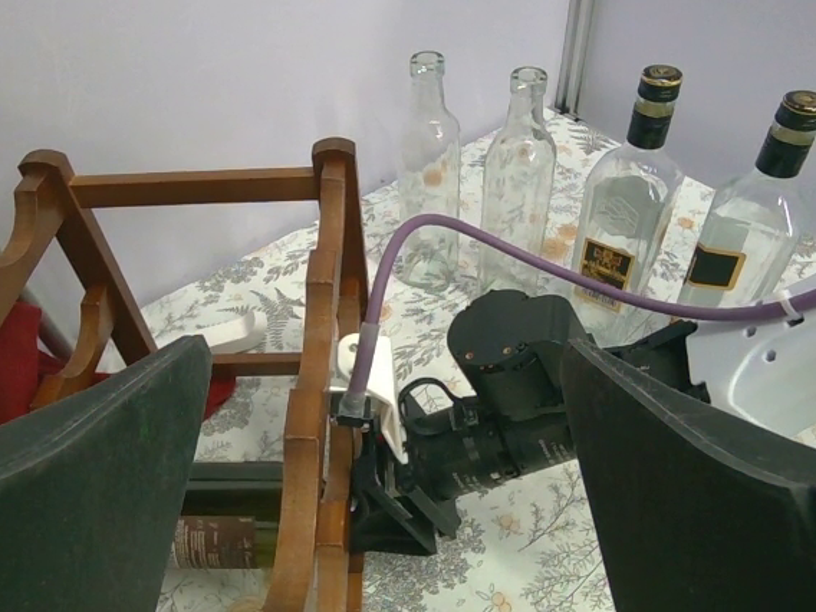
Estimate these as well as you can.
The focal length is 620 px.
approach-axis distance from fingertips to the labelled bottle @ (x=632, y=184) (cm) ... 28.8
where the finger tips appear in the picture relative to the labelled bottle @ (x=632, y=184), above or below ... below
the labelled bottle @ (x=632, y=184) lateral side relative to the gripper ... right
